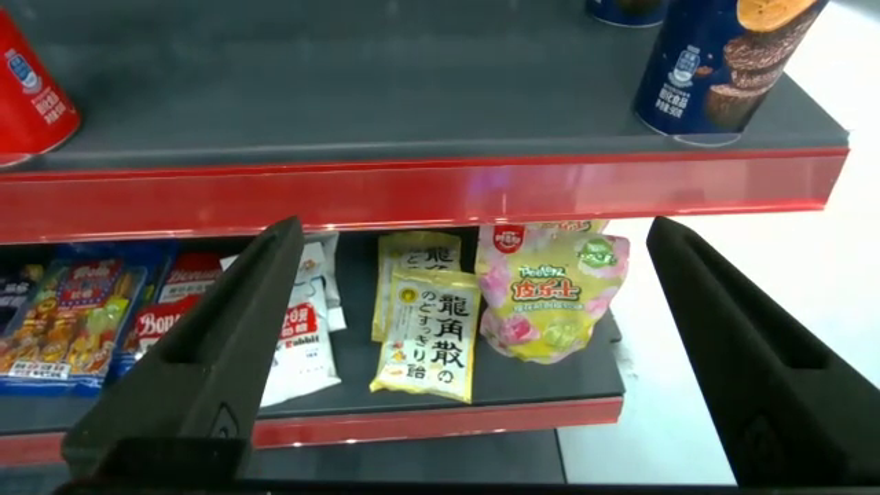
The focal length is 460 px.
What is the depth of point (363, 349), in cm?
62.8
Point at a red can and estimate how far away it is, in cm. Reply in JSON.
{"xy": [37, 112], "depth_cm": 23.3}
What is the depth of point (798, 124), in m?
0.265
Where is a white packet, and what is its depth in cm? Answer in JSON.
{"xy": [304, 369], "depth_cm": 59.4}
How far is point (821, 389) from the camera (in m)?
0.073
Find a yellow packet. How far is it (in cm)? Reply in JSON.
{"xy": [426, 358], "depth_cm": 60.1}
